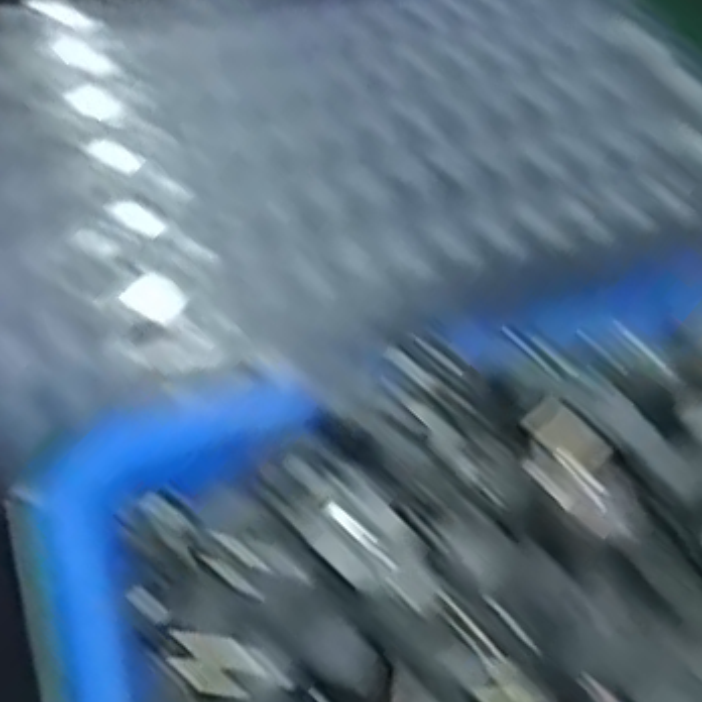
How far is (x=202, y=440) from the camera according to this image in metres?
0.410

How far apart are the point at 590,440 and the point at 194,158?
233mm

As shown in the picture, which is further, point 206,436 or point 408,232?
point 408,232

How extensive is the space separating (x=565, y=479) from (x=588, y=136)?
0.689 ft

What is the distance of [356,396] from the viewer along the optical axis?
0.414 m

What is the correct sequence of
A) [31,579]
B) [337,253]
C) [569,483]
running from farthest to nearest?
[337,253]
[31,579]
[569,483]

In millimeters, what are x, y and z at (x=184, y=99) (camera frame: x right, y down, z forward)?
(-79, -119, 523)

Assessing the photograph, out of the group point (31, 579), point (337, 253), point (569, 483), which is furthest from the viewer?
point (337, 253)

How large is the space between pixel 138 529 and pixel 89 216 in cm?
13.9

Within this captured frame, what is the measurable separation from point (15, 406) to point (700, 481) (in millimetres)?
240

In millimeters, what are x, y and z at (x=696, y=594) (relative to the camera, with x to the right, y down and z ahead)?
(99, 69, 333)

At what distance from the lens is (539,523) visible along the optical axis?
0.343 m

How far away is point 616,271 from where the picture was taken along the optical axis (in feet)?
1.459

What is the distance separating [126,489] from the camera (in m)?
0.407

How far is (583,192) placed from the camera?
0.479 metres

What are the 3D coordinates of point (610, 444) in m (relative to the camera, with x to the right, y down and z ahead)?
(0.079, 0.028, 0.351)

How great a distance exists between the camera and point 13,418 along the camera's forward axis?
0.414 m

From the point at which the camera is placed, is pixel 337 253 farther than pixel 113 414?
Yes

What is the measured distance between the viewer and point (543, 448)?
0.351 m

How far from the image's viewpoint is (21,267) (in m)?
0.427

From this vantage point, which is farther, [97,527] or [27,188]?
[27,188]

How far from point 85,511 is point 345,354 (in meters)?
0.112

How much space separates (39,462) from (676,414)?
0.225 metres
